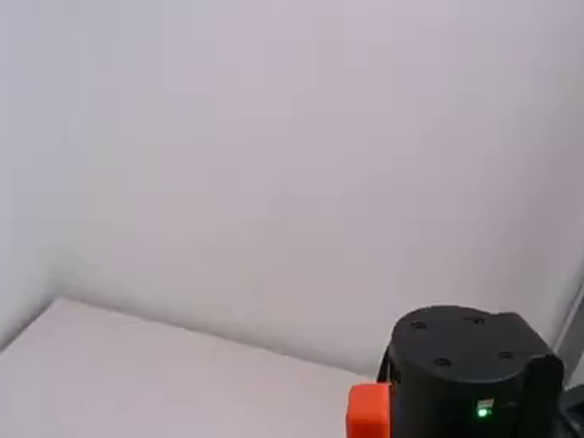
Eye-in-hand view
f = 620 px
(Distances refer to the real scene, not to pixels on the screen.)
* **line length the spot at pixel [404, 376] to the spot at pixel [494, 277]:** 28.9 in
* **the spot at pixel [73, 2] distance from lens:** 34.1 in
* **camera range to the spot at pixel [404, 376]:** 9.3 in
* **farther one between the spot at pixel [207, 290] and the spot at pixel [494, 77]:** The spot at pixel [207, 290]
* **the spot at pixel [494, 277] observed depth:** 36.3 in
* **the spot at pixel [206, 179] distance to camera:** 36.7 in
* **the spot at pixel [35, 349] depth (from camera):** 34.4 in
